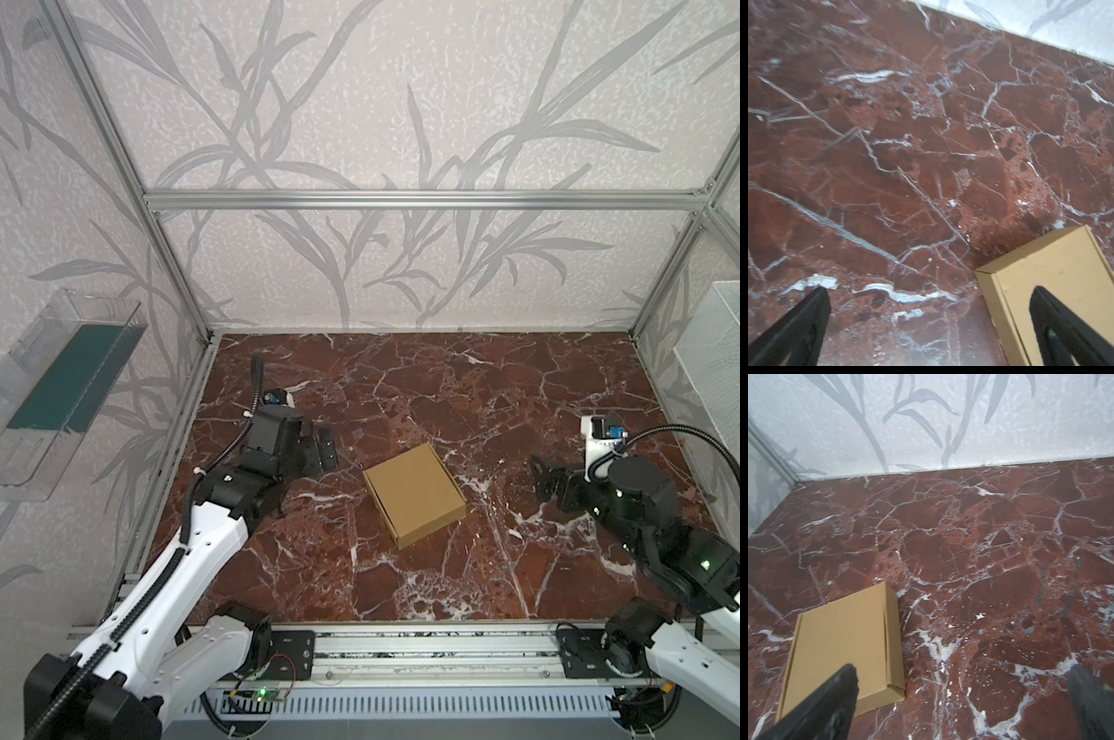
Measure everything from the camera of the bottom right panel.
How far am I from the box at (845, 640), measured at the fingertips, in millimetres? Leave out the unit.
285
